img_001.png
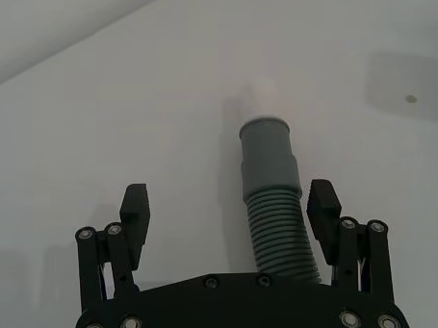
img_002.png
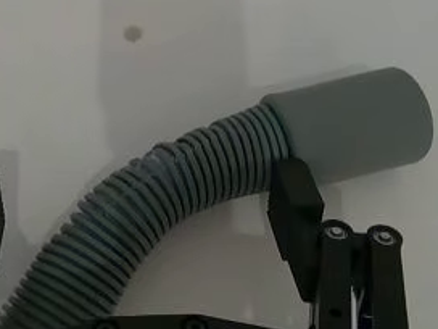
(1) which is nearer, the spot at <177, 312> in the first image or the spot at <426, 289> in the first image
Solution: the spot at <177, 312> in the first image
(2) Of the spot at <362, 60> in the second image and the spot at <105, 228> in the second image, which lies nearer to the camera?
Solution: the spot at <105, 228> in the second image
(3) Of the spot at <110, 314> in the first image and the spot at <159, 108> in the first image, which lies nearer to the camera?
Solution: the spot at <110, 314> in the first image
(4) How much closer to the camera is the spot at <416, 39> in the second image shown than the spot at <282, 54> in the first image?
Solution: 28mm
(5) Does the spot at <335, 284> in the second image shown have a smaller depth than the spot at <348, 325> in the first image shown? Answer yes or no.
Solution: no
